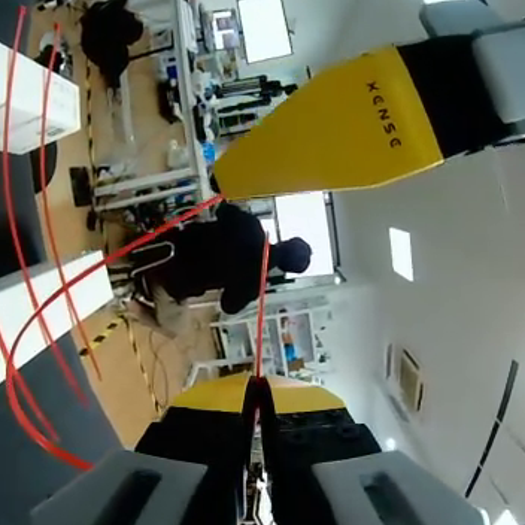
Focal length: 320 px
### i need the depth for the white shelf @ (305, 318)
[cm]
462.5 cm

